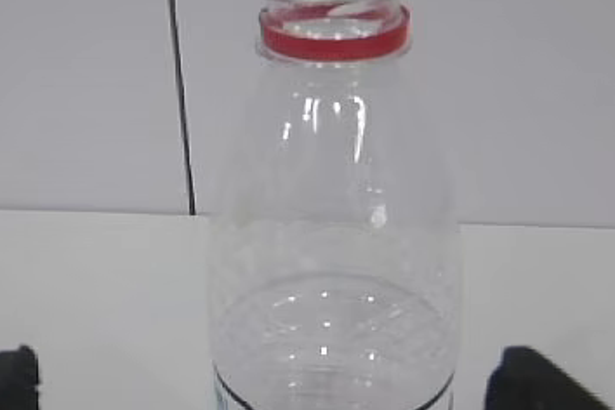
[request] Side offset from my fingertips to the bottle near [334, 339] (centimeters)? No need to be exact.
[reply] right by 2 cm
[request] what's the forward distance to the bottle near [334, 339] from the fingertips along the approach axis
1) 49 cm
2) 6 cm
3) 12 cm
4) 24 cm
[reply] 2
